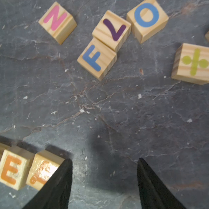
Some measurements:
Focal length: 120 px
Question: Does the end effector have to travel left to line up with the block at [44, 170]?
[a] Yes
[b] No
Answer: [a] Yes

